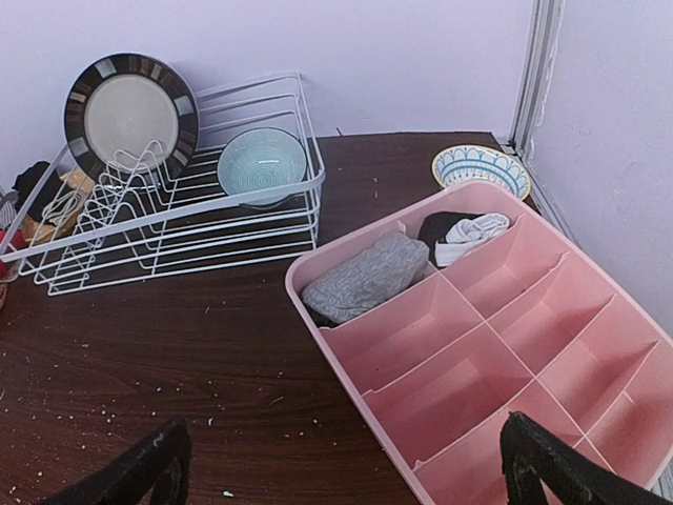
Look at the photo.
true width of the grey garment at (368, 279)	4 centimeters
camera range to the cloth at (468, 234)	31 centimeters
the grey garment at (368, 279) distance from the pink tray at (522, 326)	17 centimeters
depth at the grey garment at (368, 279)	28 centimeters
